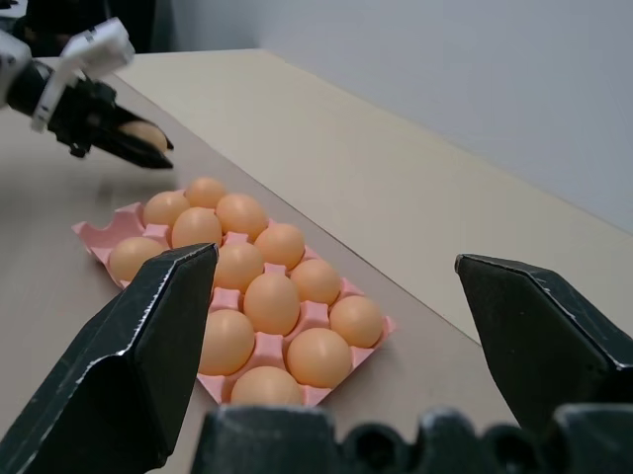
Check if point 261,288 is closer to camera than the egg carton at 104,237.
Answer: Yes
Does point 304,74 fall at a range of less than 50 centimetres from the camera?
Answer: No
Point 32,62 — depth (cm)?
Answer: 32
I'd like to know which is nearer the camera: point 106,197 or point 583,328.
Answer: point 583,328
Pick the nearer of point 75,117 and point 498,364.
Answer: point 498,364
